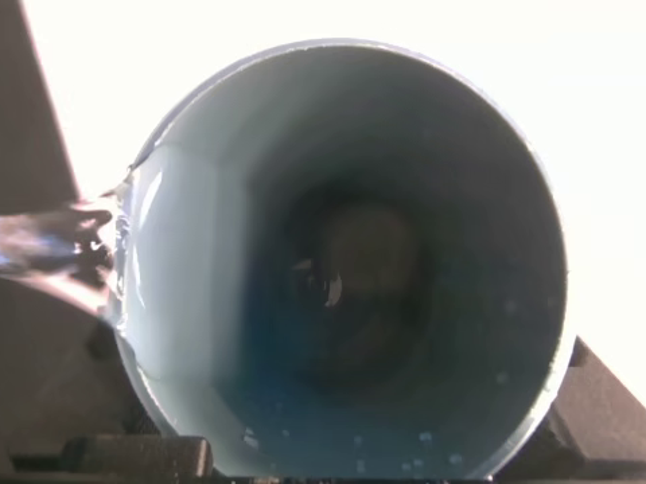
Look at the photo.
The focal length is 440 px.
depth gap the point at (47, 348) vs the point at (0, 460) (cm) = 4.0
nearest to cam (the point at (66, 65)|the point at (3, 116)) = point at (3, 116)
the point at (66, 186) z-depth (cm) = 31.6
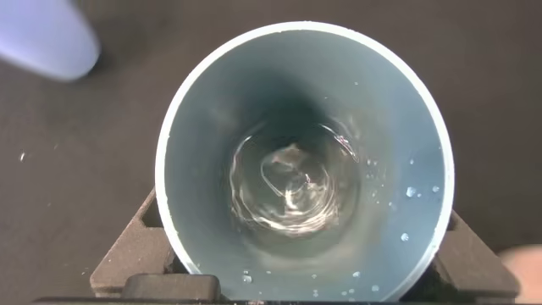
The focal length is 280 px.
nearest to cam (the point at (15, 122)|the point at (485, 137)) = point at (485, 137)
the point at (378, 26) z-depth (cm) = 25.1
